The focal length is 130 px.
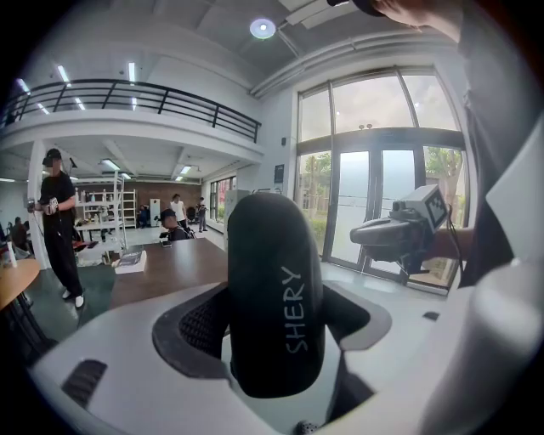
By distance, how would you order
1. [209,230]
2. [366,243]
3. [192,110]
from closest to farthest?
[366,243] < [192,110] < [209,230]

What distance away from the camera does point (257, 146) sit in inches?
127.57

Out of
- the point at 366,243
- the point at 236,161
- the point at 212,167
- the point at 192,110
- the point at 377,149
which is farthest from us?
the point at 212,167

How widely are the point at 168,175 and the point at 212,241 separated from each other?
4.596 meters

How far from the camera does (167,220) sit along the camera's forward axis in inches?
52.29

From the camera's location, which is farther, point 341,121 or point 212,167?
point 212,167

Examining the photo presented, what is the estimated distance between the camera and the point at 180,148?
278.9 centimetres

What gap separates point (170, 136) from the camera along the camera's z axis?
182.7cm

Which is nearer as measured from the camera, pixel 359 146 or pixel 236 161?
pixel 359 146

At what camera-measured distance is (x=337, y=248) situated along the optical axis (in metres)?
2.473

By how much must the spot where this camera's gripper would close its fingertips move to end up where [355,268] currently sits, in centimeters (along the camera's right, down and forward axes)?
(160.2, 91.7, 208.7)

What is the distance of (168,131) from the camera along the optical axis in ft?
5.814

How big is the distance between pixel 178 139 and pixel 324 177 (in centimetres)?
314.1

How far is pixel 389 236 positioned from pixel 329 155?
2898 mm

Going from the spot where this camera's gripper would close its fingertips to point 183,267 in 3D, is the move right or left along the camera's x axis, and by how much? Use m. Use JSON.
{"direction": "left", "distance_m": 0.598}

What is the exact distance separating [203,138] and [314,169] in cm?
255.1

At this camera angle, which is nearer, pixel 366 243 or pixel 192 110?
pixel 366 243

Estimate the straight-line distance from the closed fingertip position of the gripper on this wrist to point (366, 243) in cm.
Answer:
17.9

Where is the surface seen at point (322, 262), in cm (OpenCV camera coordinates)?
(105.3, 93.8, 261.4)

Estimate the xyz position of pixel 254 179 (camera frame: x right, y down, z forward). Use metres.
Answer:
(-0.580, -1.202, 3.711)

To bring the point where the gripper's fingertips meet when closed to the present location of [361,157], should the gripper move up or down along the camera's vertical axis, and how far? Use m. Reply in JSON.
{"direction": "up", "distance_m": 1.240}

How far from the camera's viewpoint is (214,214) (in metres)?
6.287

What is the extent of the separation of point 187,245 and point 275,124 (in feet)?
11.763

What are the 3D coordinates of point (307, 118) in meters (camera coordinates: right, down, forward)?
(0.848, -2.593, 2.725)

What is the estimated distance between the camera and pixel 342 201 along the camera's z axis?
237.1 cm

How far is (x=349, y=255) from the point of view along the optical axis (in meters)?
2.295

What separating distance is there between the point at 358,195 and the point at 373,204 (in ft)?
1.062
